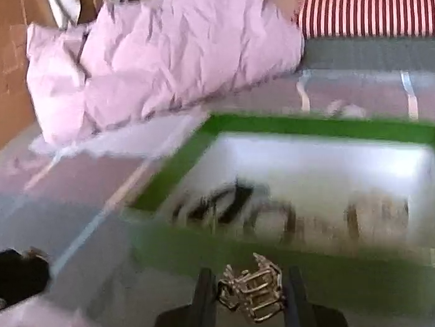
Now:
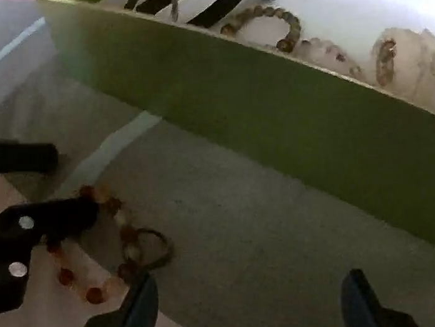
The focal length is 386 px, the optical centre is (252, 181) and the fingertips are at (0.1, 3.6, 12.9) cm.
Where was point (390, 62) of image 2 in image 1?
[355, 221]
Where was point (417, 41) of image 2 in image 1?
[369, 203]
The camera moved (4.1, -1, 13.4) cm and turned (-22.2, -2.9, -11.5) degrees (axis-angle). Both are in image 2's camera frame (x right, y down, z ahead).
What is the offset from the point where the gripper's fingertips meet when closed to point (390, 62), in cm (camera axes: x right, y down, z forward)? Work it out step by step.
Same point in image 1: (355, 221)
Lens distortion: too large to triangulate
Depth by eye ≈ 18.9 cm
Right of the camera ≈ 7.4 cm
Down from the camera ≈ -6.3 cm
From the fingertips = (right, down, depth) - fingertips = (7.4, -6.3, 18.9) - (0.1, 3.6, 12.9) = (7.3, -9.9, 6.0) cm
Is that point where the fingertips would close? no
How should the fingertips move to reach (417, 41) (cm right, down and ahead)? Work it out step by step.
Same point in image 1: (369, 203)
Lens distortion: too large to triangulate
Depth by eye ≈ 19.1 cm
Right of the camera ≈ 9.2 cm
Down from the camera ≈ -7.8 cm
From the fingertips = (right, down, depth) - fingertips = (9.2, -7.8, 19.1) - (0.1, 3.6, 12.9) = (9.1, -11.4, 6.2) cm
Is that point where the fingertips would close? no
